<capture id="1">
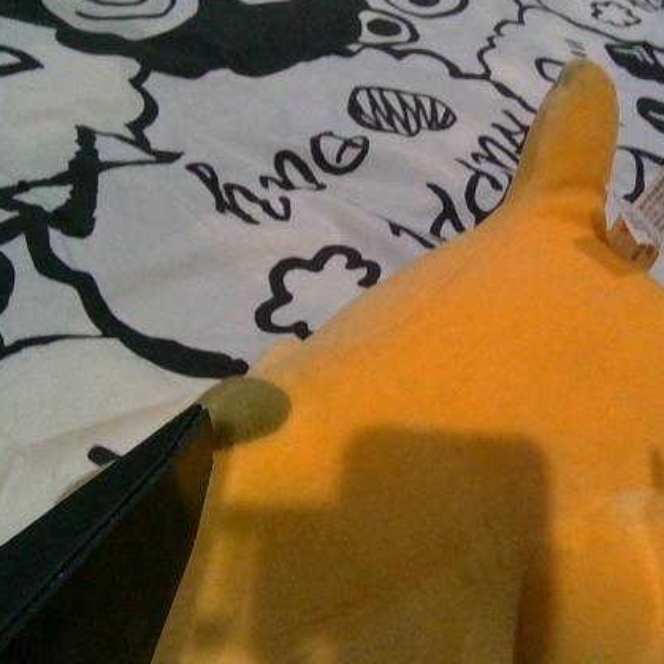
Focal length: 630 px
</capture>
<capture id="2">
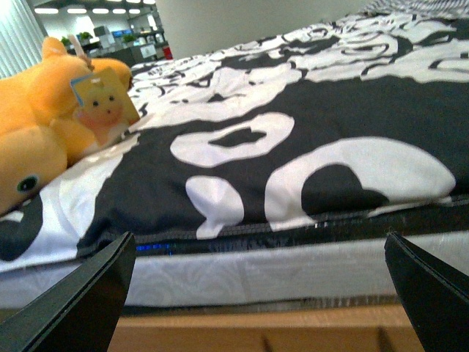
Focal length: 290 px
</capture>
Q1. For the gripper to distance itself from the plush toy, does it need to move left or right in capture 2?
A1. Right.

